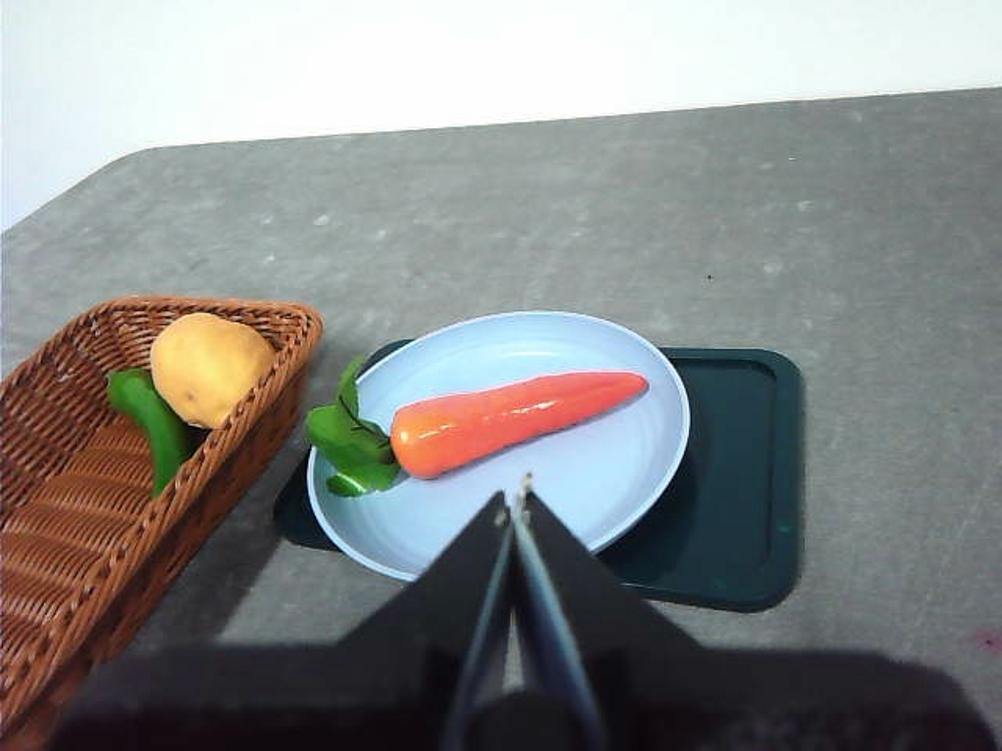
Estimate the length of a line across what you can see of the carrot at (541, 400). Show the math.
Physical span ≈ 13.0 cm
Opposite edges: (394, 449), (626, 372)
Span in pixels = √((626 − 394)² + (449 − 372)²) = 244 px
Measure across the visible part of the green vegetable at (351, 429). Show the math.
Physical span ≈ 3.4 cm
Opposite edges: (311, 442), (374, 422)
Span in pixels = √((374 − 311)² + (442 − 422)²) = 66 px
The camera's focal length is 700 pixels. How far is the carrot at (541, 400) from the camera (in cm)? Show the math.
Depth = focal length × physical span ÷ span in pixels = 700 × 13.0 ÷ 244 = 37.3 cm
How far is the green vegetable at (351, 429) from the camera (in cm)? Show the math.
Depth = focal length × physical span ÷ span in pixels = 700 × 3.4 ÷ 66 = 36.1 cm
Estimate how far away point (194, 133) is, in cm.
91.2
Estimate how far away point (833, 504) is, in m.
0.329
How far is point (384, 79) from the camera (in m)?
0.780
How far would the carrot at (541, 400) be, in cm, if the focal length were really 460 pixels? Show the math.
Depth = focal length × physical span ÷ span in pixels = 460 × 13.0 ÷ 244 = 24.5 cm
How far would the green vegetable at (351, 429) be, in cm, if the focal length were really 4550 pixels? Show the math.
Depth = focal length × physical span ÷ span in pixels = 4550 × 3.4 ÷ 66 = 234.4 cm
